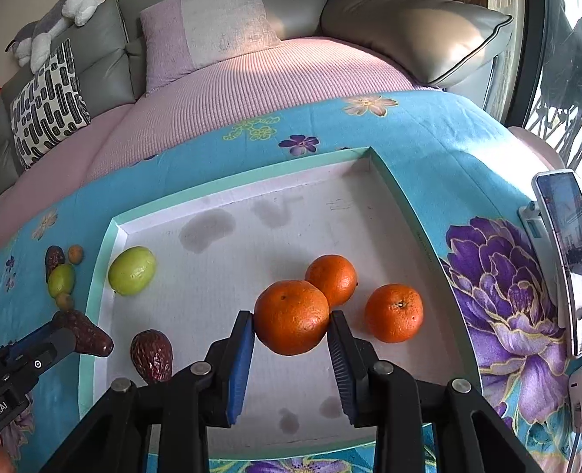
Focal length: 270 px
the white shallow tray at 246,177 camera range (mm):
252
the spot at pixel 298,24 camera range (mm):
687
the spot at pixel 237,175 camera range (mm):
250
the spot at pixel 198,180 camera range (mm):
305
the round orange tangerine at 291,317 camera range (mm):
105
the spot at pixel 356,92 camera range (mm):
419
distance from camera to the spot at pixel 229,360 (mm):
78
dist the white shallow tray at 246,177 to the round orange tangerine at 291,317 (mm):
178
